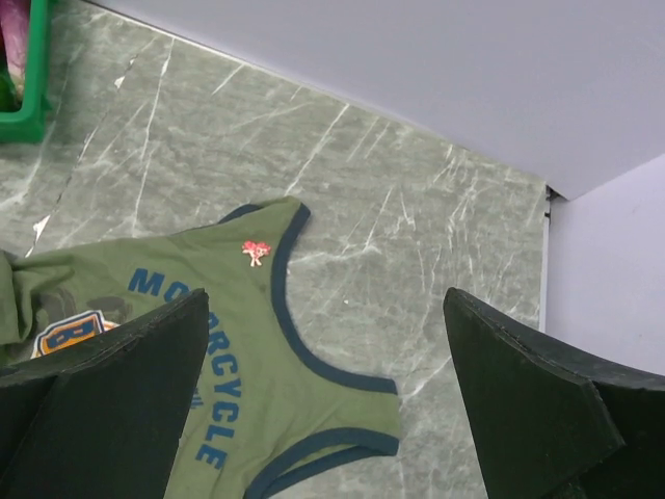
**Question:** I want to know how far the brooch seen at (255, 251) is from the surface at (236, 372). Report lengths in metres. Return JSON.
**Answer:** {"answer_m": 0.134}

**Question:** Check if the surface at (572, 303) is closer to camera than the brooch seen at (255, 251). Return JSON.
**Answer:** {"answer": false}

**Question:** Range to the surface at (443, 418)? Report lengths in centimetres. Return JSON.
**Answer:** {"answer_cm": 47.2}

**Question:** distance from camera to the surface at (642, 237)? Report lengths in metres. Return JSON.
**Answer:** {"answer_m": 0.488}

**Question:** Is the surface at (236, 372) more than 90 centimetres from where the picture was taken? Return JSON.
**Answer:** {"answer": false}

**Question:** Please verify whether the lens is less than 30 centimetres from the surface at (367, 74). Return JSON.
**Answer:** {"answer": false}

